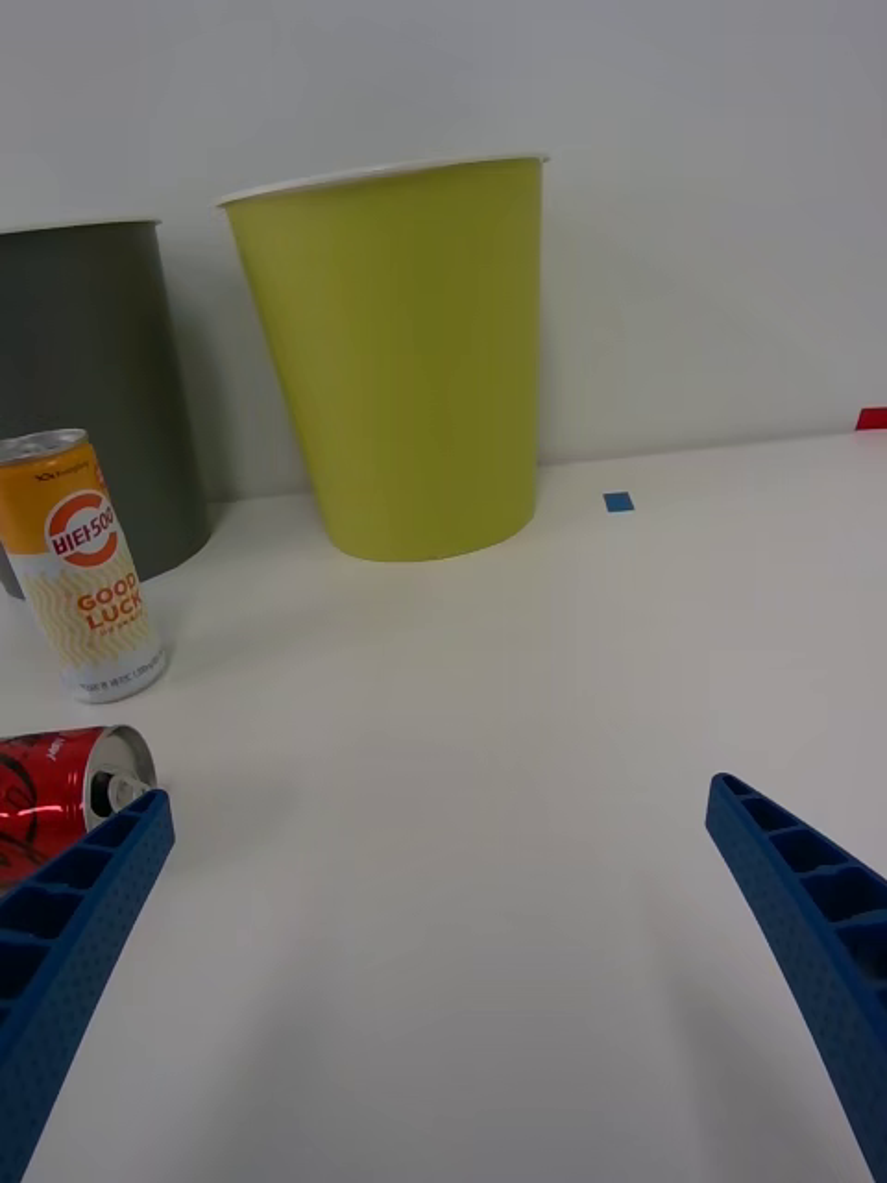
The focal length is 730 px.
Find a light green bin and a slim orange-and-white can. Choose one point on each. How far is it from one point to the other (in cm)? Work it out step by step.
Light green bin: at (407, 350), depth ≈ 41.8 cm
Slim orange-and-white can: at (82, 564), depth ≈ 34.6 cm
Difference in the image plane ≈ 19.8 cm
Depth difference = 41.8 - 34.6 = 7.2 cm
Straight-line distance = √(difference in the image plane² + depth difference²) = √(19.8² + 7.2²) = 21.1 cm
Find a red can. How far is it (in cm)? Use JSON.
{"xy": [56, 790], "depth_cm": 24.9}
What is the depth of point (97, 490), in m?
0.348
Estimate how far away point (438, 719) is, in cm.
33.1
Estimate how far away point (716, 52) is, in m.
0.494
